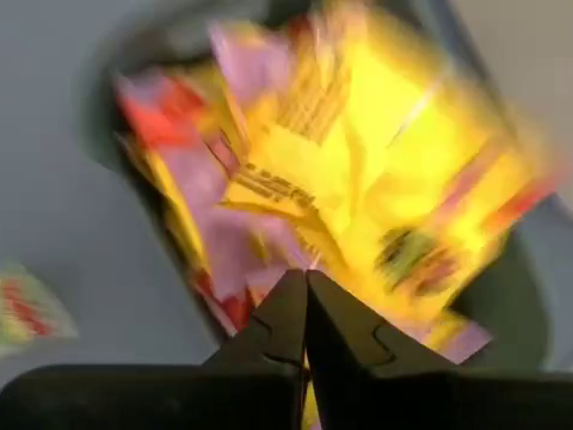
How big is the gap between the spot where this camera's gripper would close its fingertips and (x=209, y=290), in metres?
0.034

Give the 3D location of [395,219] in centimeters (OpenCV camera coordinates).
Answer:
(3.6, 0.1, 12.9)

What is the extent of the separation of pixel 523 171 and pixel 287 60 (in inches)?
3.53

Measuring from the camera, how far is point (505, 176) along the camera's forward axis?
13.5 cm

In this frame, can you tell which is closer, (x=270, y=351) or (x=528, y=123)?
(x=270, y=351)

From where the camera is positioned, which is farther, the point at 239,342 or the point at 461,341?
the point at 461,341

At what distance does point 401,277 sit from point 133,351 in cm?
10.8

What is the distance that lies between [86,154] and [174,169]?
5.5 cm

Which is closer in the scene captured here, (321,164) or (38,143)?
(321,164)

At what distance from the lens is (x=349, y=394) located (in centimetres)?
6.7

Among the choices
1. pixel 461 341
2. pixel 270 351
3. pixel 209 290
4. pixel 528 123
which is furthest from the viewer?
pixel 528 123

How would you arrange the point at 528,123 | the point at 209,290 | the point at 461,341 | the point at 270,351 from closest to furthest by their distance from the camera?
the point at 270,351 < the point at 209,290 < the point at 461,341 < the point at 528,123

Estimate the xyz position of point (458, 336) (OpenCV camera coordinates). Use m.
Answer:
(0.063, 0.044, 0.143)

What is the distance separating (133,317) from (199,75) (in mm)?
97

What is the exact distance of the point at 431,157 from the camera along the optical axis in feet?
0.425

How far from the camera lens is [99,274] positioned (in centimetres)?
15.0

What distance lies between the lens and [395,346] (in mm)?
65

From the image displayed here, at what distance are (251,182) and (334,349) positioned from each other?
0.060m

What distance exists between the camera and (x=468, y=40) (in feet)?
0.603

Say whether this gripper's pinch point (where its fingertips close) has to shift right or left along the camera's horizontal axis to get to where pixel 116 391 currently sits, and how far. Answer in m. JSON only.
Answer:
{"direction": "left", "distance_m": 0.022}

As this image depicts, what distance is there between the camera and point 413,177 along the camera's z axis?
129mm

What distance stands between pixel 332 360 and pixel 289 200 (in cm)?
5.6

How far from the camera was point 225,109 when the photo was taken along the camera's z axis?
0.120 m

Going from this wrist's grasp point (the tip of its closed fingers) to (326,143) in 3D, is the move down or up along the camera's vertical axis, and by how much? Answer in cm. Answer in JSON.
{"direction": "up", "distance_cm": 4.1}

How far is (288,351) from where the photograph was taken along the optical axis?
0.062 meters

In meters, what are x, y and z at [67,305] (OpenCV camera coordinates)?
(-0.086, 0.035, 0.147)

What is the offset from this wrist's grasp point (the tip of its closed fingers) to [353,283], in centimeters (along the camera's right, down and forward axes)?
(1.5, 0.3, 1.7)
